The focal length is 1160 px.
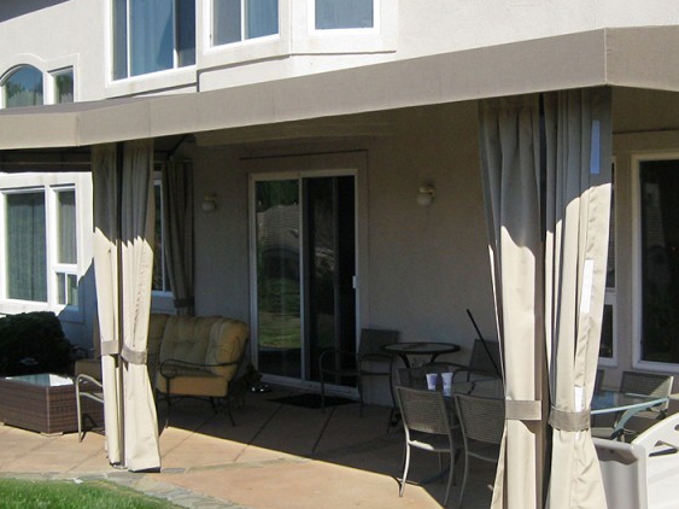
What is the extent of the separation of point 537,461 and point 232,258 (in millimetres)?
8283

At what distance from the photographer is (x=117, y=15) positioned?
1520 centimetres

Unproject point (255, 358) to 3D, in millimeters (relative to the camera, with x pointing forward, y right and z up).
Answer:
(13772, -995, -1235)

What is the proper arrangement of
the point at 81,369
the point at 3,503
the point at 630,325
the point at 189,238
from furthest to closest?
the point at 189,238 → the point at 81,369 → the point at 630,325 → the point at 3,503

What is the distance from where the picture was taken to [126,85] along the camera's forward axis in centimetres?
1476

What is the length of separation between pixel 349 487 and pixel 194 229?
6.64 meters

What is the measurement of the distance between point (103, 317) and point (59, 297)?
795cm

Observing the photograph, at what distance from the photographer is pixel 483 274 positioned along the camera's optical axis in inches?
419

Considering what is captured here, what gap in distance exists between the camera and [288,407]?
1207 cm

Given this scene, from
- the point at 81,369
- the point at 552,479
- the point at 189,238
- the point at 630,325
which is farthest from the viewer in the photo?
the point at 189,238

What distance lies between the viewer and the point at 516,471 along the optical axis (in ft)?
20.0

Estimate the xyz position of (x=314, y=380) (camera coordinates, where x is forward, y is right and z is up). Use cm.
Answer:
(1301, -28, -141)

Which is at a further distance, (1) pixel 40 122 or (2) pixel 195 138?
(2) pixel 195 138

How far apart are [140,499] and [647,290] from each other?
4355 mm

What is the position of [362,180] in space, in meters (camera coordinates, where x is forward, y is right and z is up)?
(12.05, 0.24, 0.77)

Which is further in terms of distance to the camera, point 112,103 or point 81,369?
point 81,369

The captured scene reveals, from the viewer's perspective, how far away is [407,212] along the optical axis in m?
11.5

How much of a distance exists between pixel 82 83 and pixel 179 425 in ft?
20.6

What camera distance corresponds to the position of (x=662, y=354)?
9.33m

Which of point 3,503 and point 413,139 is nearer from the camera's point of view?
point 3,503

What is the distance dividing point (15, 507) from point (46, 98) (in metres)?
9.91

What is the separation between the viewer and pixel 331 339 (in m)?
12.7

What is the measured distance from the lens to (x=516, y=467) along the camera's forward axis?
608 centimetres
